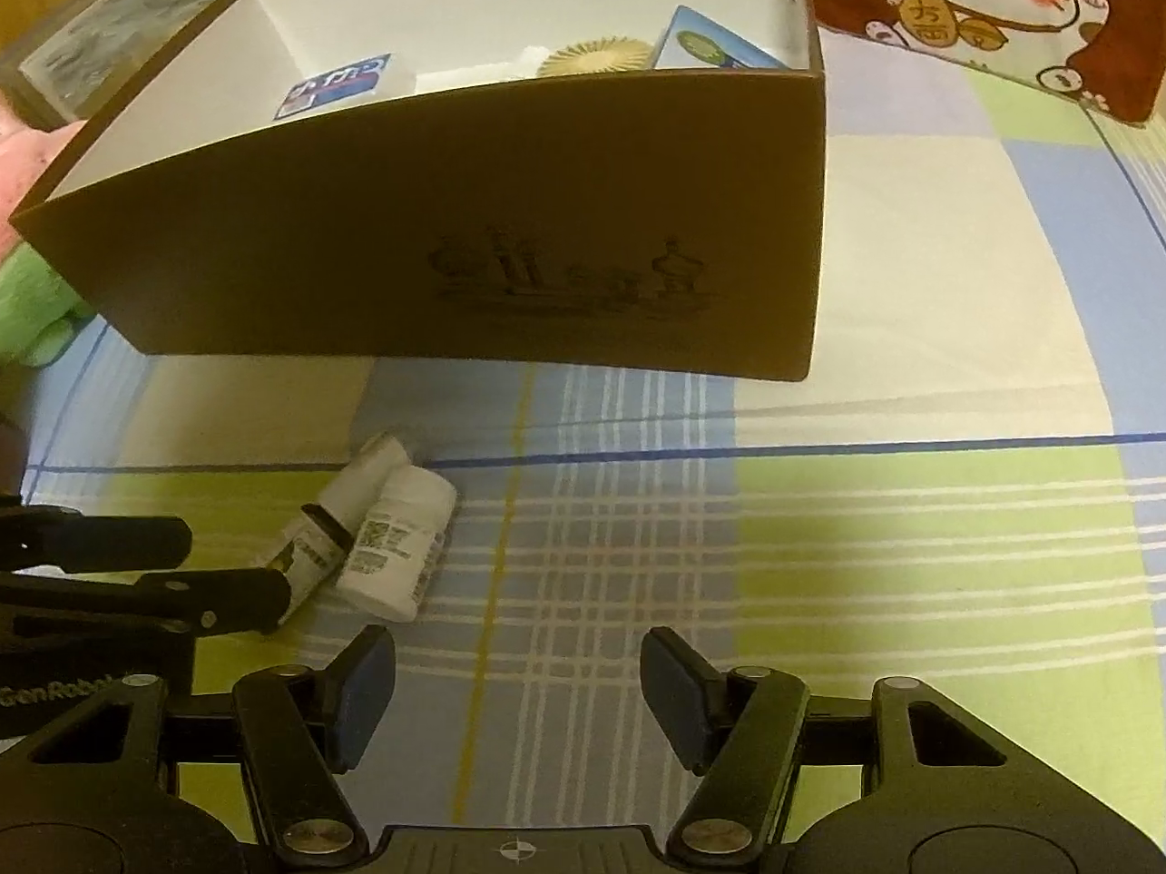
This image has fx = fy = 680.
**Question:** Estimate the small white plastic pill bottle @ [384, 577]'s real width, not how big it looks in the image. No need to be exact. Answer in a sentence.
**Answer:** The width across the small white plastic pill bottle @ [384, 577] works out to 26 mm.

**Question:** distance from camera to the small white plastic pill bottle @ [384, 577]? No need to be exact. Answer in a sentence.
**Answer:** The small white plastic pill bottle @ [384, 577] has a depth from the camera of 204 mm.

**Question:** So how long's the small white plastic pill bottle @ [384, 577]? No need to be exact. Answer in a sentence.
**Answer:** The object referred to as the small white plastic pill bottle @ [384, 577] is roughly 50 mm long.

